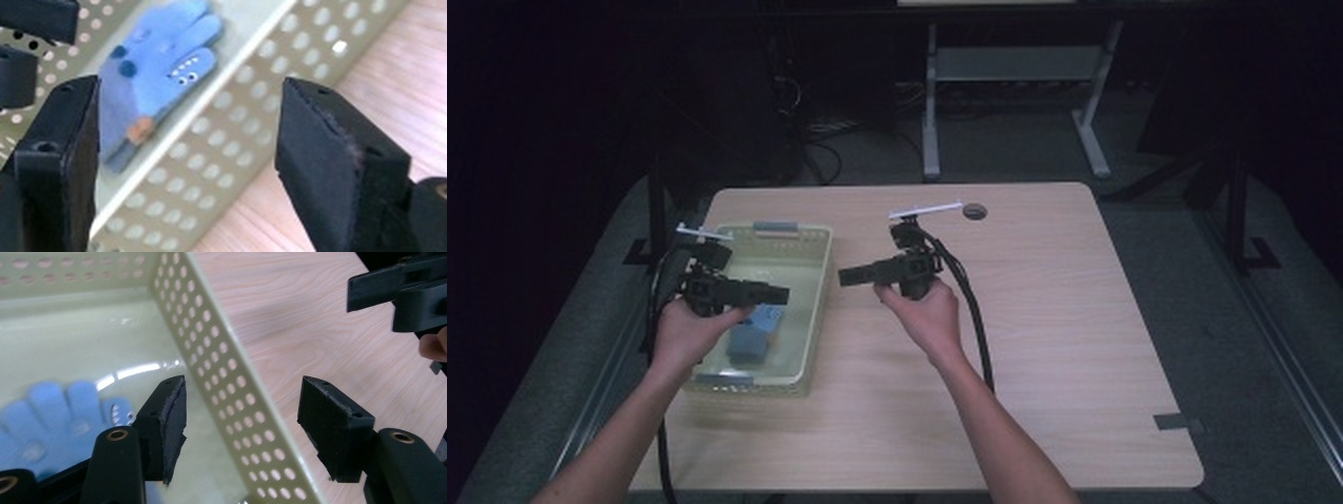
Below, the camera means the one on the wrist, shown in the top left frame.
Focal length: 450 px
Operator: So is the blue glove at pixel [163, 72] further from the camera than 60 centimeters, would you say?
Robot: no
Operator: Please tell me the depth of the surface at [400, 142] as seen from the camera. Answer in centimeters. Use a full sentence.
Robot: The camera sees the surface at [400, 142] at a depth of 23.4 centimeters.
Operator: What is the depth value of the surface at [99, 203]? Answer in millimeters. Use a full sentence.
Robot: The surface at [99, 203] sits 306 millimeters from the camera.
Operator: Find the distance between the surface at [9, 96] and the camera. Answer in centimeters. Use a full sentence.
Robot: The depth of the surface at [9, 96] is 16.3 centimeters.
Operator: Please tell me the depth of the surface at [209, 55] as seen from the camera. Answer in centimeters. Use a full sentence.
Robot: The surface at [209, 55] sits 29.5 centimeters from the camera.
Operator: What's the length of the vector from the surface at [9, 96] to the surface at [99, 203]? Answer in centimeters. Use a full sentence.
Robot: Between the surface at [9, 96] and the surface at [99, 203], the distance is 15.6 centimeters.
